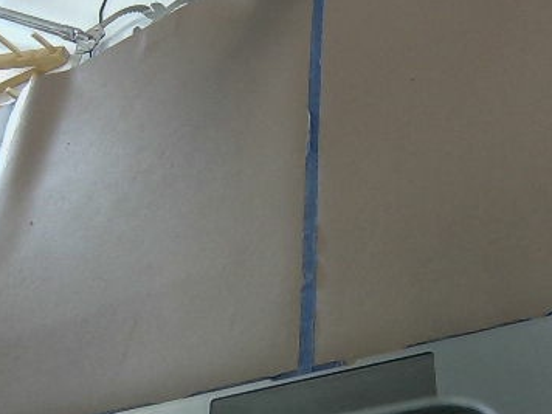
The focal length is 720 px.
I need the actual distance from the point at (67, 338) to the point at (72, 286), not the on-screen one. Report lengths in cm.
4.7cm.

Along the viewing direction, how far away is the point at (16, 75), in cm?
107.6cm.

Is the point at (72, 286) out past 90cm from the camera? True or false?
False.

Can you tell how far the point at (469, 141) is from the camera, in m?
0.401m.

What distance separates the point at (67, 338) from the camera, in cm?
53.0cm.

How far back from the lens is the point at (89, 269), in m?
0.560m.

